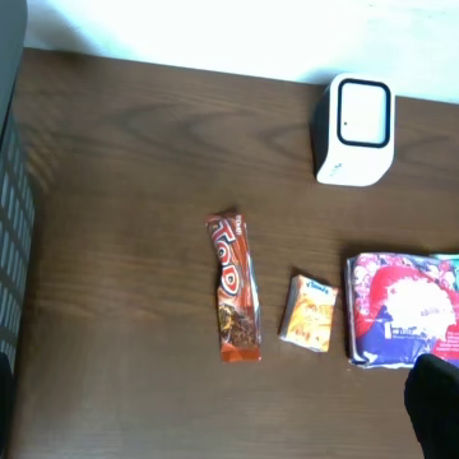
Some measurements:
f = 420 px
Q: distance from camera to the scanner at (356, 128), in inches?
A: 20.1 inches.
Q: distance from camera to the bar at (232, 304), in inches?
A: 18.0 inches.
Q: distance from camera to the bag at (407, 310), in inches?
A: 17.6 inches.
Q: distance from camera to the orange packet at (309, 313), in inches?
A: 17.9 inches.
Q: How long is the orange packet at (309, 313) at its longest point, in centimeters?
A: 7.5 centimeters.
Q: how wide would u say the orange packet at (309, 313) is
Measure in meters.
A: 0.052 meters.
